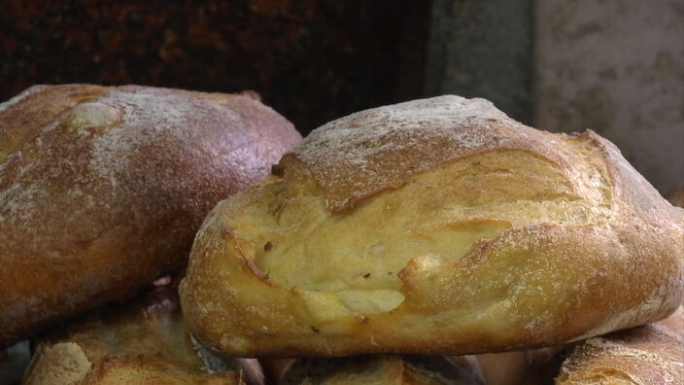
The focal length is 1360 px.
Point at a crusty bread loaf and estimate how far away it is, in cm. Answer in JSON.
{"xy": [436, 240], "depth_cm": 73.2}
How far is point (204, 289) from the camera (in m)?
0.775
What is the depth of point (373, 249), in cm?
73.8
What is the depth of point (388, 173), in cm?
75.6
